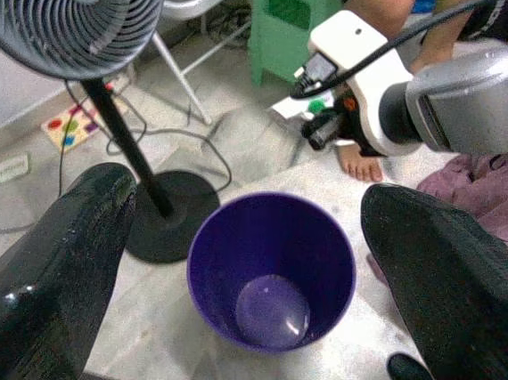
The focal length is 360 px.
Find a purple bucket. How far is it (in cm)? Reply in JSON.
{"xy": [271, 266], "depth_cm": 81.1}
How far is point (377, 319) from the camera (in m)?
0.759
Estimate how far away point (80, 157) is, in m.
1.133
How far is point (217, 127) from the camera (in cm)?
113.5
